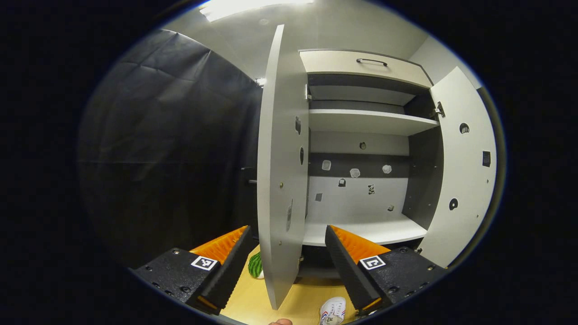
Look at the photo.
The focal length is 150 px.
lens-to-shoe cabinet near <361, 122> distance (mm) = 389
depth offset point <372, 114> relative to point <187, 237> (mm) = -98
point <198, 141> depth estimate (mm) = 513
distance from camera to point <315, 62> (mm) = 361
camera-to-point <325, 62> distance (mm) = 352
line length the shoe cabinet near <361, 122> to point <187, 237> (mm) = 811
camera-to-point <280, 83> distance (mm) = 153
